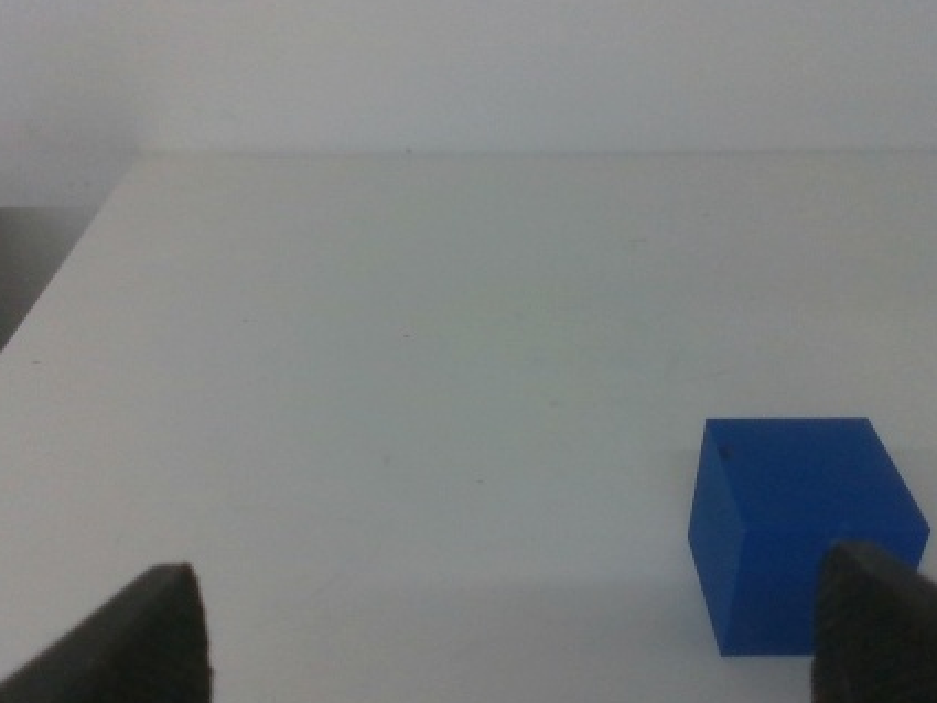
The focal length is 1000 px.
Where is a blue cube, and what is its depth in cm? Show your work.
Pixel: (803, 490)
Endpoints: (809, 419), (809, 651)
Span in the image = 651 - 419 = 232 px
True span ≈ 6.8 cm
Distance = focal length × true span / span in the image = 1000 × 6.8 / 232 = 29.3 cm
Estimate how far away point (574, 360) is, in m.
0.429
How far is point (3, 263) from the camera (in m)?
0.660
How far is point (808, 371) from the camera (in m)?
0.420
